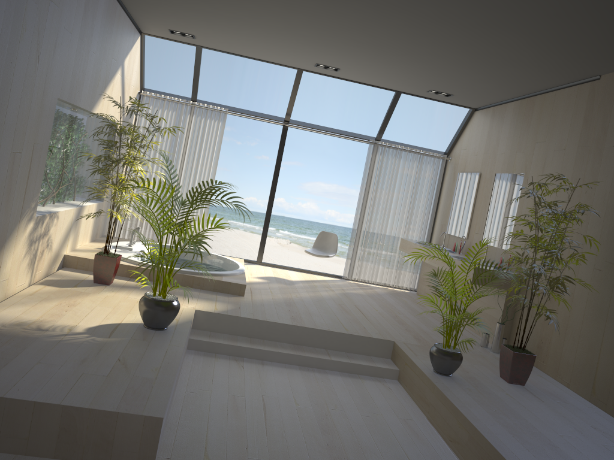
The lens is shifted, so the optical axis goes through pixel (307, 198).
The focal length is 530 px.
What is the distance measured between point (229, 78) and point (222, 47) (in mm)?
11100

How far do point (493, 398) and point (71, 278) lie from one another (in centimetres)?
372

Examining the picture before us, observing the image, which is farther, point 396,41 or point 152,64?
point 152,64

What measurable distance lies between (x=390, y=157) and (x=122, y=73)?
3.81 metres

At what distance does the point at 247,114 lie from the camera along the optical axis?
24.8 feet

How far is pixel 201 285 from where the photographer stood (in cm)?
544

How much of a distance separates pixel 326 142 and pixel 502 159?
39.0 ft

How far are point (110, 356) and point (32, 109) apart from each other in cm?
185

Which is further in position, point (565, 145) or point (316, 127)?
point (316, 127)

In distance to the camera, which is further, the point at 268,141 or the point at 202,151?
the point at 268,141

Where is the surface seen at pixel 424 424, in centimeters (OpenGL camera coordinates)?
(84, -162, -379)

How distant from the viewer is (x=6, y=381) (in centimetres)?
264

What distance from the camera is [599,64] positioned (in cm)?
456

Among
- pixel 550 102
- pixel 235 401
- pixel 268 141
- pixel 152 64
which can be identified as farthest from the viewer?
pixel 268 141

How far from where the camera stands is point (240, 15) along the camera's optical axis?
515 cm

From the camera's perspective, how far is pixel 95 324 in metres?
3.74

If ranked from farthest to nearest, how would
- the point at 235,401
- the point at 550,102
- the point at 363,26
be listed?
the point at 550,102
the point at 363,26
the point at 235,401

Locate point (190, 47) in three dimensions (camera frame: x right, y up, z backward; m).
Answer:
(-3.72, 4.81, -16.93)

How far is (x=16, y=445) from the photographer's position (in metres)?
2.50

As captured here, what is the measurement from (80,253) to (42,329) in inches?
82.3

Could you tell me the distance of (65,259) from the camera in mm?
5245

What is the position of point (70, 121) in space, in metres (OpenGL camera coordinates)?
(-2.14, 0.69, -4.80)

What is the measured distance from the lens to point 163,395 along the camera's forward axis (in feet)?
9.32
